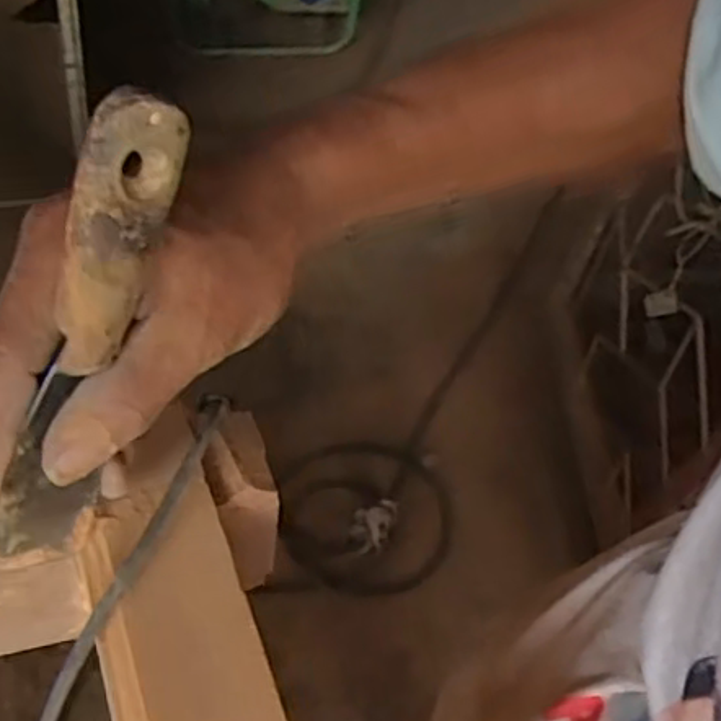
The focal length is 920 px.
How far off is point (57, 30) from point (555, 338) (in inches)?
38.68

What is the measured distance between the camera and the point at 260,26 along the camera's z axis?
88.62 inches

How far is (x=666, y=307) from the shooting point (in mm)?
1221

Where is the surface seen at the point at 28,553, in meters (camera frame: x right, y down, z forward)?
(-0.118, 0.068, 0.311)

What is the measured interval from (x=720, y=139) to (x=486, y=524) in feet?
4.494

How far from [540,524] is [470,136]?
1392 mm

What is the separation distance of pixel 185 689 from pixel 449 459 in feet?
4.645

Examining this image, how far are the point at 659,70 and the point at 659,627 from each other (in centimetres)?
20.3

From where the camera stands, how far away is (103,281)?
26.7cm

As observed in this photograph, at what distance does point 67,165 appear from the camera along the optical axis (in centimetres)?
172.4

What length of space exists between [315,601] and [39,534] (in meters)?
1.130

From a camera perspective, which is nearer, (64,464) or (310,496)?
(64,464)

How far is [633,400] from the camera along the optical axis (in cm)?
149.8

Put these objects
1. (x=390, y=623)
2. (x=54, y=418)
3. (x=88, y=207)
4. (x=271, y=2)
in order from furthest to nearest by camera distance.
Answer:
(x=271, y=2), (x=390, y=623), (x=54, y=418), (x=88, y=207)

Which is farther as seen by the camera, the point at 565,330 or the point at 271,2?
the point at 271,2

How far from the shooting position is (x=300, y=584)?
4.588 feet

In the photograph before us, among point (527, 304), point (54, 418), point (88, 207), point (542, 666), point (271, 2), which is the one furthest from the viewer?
point (271, 2)

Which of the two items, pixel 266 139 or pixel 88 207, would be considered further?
pixel 266 139

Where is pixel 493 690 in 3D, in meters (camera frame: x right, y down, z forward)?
(0.068, 0.171, 0.472)

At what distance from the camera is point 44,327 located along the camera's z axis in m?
0.278

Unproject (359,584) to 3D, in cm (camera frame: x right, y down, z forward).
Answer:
(-0.2, 35.9, 145.2)

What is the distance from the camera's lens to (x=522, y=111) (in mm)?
363

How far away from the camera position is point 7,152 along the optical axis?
1631 millimetres
